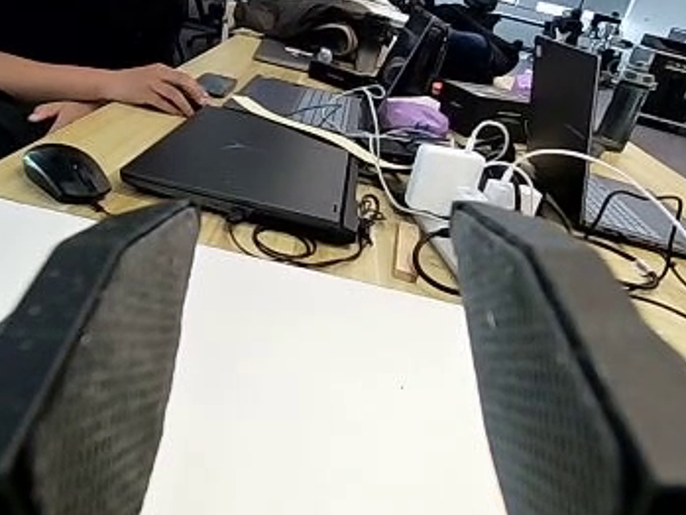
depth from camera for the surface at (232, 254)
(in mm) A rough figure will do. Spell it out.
five hundred forty-one millimetres
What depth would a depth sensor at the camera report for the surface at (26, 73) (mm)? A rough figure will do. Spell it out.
eight hundred sixty-two millimetres
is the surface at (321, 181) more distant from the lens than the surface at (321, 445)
yes
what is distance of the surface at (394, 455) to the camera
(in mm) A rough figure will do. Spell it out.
three hundred seventy-five millimetres
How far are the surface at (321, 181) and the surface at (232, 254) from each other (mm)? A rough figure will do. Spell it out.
two hundred seventeen millimetres
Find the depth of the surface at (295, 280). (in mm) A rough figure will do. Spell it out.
five hundred twenty-nine millimetres
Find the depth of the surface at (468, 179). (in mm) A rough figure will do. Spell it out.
six hundred seventy-five millimetres
